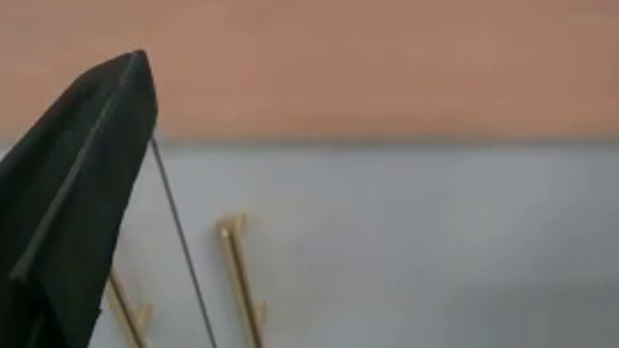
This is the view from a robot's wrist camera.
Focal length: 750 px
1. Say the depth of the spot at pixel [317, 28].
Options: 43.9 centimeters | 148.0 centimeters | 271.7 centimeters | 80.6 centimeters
43.9 centimeters
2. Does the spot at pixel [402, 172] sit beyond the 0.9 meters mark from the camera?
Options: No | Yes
No
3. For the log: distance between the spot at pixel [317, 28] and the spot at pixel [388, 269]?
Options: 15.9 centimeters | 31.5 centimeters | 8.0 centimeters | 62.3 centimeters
15.9 centimeters
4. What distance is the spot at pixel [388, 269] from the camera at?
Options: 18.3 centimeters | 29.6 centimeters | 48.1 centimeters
48.1 centimeters
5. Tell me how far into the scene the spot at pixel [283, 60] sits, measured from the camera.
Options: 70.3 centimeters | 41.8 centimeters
41.8 centimeters
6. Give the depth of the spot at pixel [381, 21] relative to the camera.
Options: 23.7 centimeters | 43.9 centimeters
43.9 centimeters
